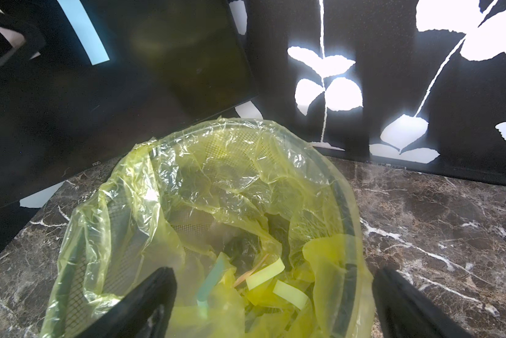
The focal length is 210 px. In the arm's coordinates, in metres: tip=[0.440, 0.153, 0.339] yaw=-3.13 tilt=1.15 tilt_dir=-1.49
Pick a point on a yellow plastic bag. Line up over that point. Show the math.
Yellow plastic bag: at (228, 190)
Where the gripper would land: (305, 322)
Offset right in the picture ≈ -0.090 m
Offset up in the picture ≈ 0.138 m
Picture right, in the arm's axes = (cos(yaw), sin(yaw)) = (cos(-3.13), sin(-3.13)) = (-1.000, -0.012)
Picture up, in the arm's axes = (-sin(yaw), cos(yaw)) = (0.012, -1.000)
Move = offset right × picture right + offset up × picture up = -0.090 × (-1.000, -0.012) + 0.138 × (0.012, -1.000) = (0.092, -0.137) m
New position = tip + move = (0.440, 0.153) + (0.092, -0.137) = (0.532, 0.016) m
Length of the move = √(0.092² + (-0.137)²) = 0.165 m
Lined up already (within 0.02 m)? 0.165 ≥ 0.02, so no
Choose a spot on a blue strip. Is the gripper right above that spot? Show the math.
Blue strip: at (73, 8)
Where the gripper would land: (305, 322)
Offset right in the picture ≈ -0.201 m
Offset up in the picture ≈ 0.229 m
Picture right, in the arm's axes = (cos(yaw), sin(yaw)) = (cos(-3.13), sin(-3.13)) = (-1.000, -0.012)
Picture up, in the arm's axes = (-sin(yaw), cos(yaw)) = (0.012, -1.000)
Move = offset right × picture right + offset up × picture up = -0.201 × (-1.000, -0.012) + 0.229 × (0.012, -1.000) = (0.204, -0.227) m
New position = tip + move = (0.440, 0.153) + (0.204, -0.227) = (0.644, -0.074) m
Length of the move = √(0.204² + (-0.227)²) = 0.305 m
Lined up (within 0.02 m)? 0.305 ≥ 0.02, so no
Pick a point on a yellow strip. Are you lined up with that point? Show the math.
Yellow strip: at (275, 268)
Where the gripper would land: (305, 322)
Offset right in the picture ≈ -0.040 m
Offset up in the picture ≈ 0.065 m
Picture right, in the arm's axes = (cos(yaw), sin(yaw)) = (cos(-3.13), sin(-3.13)) = (-1.000, -0.012)
Picture up, in the arm's axes = (-sin(yaw), cos(yaw)) = (0.012, -1.000)
Move = offset right × picture right + offset up × picture up = -0.040 × (-1.000, -0.012) + 0.065 × (0.012, -1.000) = (0.041, -0.065) m
New position = tip + move = (0.440, 0.153) + (0.041, -0.065) = (0.481, 0.088) m
Length of the move = √(0.041² + (-0.065)²) = 0.077 m
Lined up (within 0.02 m)? 0.077 ≥ 0.02, so no
